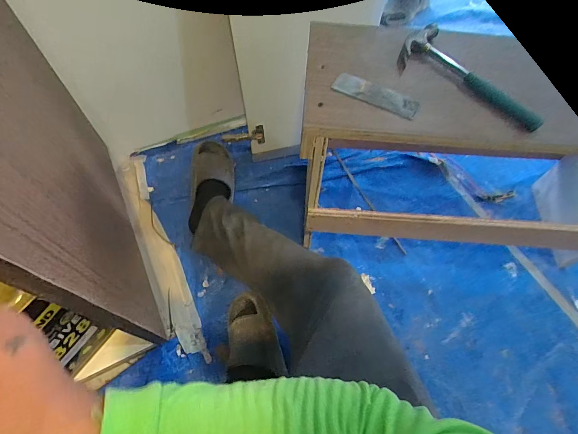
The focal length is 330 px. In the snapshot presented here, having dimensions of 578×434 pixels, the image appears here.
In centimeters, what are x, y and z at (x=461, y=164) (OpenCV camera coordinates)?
(51.3, -15.5, 97.4)

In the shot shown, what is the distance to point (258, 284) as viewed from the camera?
0.631 metres

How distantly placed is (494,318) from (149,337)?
721mm

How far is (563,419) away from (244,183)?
0.879 m

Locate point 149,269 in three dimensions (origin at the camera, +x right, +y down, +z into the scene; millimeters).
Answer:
(-347, 130, 816)

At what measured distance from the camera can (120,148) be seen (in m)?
0.923

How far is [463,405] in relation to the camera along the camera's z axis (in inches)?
25.87

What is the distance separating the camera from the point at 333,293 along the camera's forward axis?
49.3cm

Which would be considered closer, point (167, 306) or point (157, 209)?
point (167, 306)

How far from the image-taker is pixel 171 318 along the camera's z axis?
755mm

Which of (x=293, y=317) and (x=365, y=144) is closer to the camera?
(x=293, y=317)

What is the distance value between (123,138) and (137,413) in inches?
34.42

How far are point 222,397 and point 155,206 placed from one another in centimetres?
75.3

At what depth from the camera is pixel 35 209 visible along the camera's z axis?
0.353 meters

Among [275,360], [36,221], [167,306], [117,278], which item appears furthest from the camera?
[167,306]

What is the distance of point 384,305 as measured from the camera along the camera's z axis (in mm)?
775

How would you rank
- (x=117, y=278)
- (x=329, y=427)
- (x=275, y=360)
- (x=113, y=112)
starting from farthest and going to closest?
(x=113, y=112) > (x=275, y=360) > (x=117, y=278) > (x=329, y=427)

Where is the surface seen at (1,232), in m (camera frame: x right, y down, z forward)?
(-0.247, 0.014, 0.280)

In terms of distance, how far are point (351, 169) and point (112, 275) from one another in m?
0.696

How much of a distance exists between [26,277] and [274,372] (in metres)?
0.453

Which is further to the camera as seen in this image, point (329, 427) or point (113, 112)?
point (113, 112)

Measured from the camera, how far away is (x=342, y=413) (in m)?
0.254

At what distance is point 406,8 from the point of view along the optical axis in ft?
4.253
